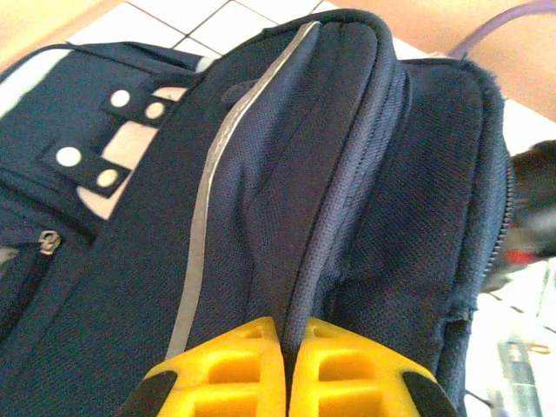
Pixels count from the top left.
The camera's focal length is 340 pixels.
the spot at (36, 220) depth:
240 millimetres
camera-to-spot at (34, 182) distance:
246 millimetres
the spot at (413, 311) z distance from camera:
87 millimetres
